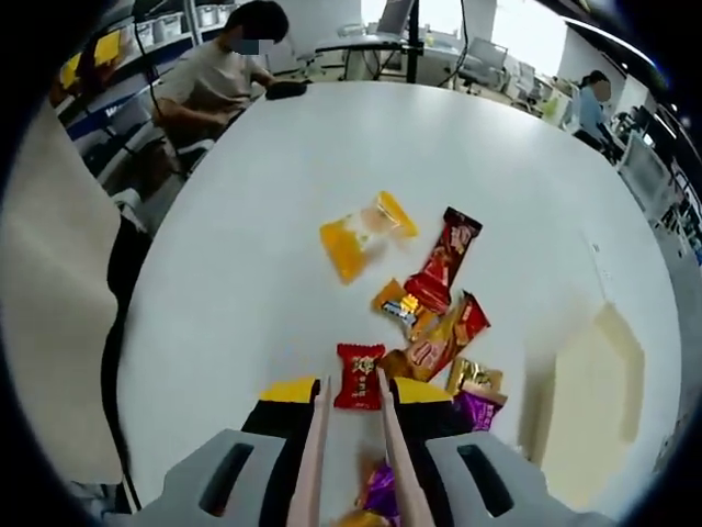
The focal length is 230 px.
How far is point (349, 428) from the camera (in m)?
0.127
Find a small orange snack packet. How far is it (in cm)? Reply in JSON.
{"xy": [354, 240], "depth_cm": 17.6}
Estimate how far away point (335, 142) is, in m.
0.274
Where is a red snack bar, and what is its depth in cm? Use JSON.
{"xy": [430, 284], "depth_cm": 16.4}
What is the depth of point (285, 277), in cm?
18.0
